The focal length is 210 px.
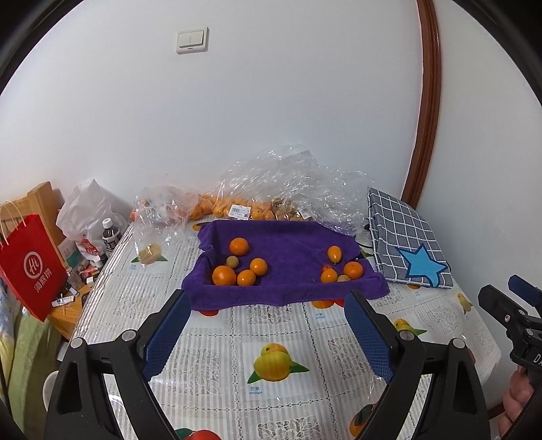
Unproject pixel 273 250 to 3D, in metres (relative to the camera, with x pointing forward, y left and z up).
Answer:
(0.464, -0.014, -0.034)

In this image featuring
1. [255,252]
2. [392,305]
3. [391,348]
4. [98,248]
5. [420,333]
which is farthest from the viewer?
[98,248]

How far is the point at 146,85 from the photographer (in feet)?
1.347

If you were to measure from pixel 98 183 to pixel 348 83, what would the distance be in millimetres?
900

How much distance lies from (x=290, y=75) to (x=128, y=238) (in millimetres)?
629

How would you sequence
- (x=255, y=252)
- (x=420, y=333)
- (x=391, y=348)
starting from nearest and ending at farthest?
(x=391, y=348), (x=420, y=333), (x=255, y=252)

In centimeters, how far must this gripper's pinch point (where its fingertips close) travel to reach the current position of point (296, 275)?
28.5

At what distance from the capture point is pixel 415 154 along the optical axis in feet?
1.960

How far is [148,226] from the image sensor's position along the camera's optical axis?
1.415 feet

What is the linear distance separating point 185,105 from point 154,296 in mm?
504

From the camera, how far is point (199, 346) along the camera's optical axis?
26.7 centimetres

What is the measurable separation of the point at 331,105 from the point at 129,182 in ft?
2.275

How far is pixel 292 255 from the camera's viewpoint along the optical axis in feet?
1.493

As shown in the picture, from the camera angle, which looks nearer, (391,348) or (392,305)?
(391,348)

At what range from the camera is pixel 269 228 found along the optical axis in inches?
19.81

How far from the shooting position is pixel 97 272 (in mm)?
530

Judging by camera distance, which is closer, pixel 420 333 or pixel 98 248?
pixel 420 333

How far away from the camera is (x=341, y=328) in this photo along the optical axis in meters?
0.310

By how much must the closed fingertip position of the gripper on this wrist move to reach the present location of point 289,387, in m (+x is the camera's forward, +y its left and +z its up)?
(0.097, -0.030, -0.171)

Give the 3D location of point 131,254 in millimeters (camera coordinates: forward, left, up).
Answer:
(410, 318, -44)

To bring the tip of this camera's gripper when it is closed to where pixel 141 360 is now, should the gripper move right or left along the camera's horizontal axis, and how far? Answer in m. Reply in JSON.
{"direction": "left", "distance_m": 0.049}

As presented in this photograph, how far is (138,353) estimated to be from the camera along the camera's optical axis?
0.201 ft

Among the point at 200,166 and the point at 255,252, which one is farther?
the point at 200,166

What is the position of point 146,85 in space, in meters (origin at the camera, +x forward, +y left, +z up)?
(0.411, 0.354, 0.440)

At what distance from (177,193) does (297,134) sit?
38.0 centimetres

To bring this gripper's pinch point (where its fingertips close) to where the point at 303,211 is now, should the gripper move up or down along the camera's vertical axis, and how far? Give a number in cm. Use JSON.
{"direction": "up", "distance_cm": 9.7}

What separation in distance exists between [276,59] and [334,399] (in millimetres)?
755
